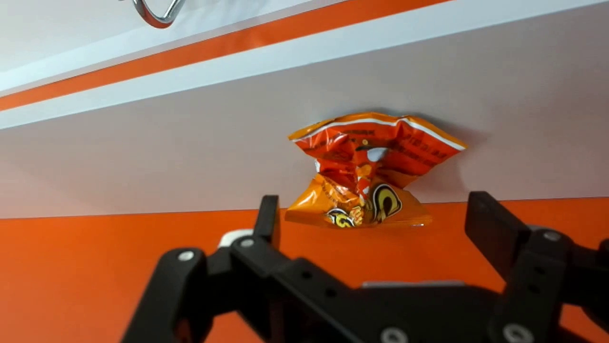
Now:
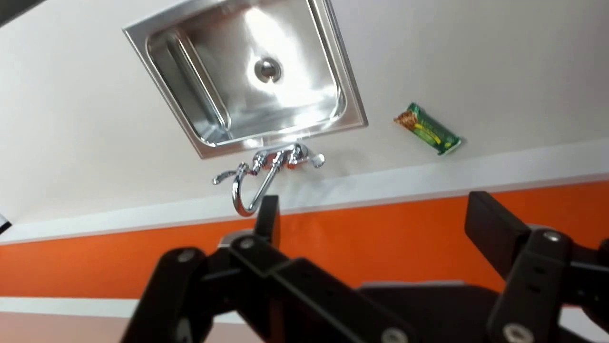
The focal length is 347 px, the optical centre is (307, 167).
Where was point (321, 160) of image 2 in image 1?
out of view
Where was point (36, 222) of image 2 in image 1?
out of view
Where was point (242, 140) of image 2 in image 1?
out of view
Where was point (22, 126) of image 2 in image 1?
out of view
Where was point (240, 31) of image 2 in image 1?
out of view
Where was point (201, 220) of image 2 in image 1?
[124, 59]
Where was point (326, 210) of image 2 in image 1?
[268, 24]
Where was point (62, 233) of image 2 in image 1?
out of view
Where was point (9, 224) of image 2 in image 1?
out of view
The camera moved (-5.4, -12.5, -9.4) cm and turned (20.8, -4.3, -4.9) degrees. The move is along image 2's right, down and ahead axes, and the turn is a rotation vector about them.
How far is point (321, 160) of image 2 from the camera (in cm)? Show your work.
In image 1: out of view, so can't triangulate
Depth ≈ 81.7 cm
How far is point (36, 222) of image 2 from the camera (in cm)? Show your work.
In image 1: out of view, so can't triangulate
Depth ≈ 140.1 cm
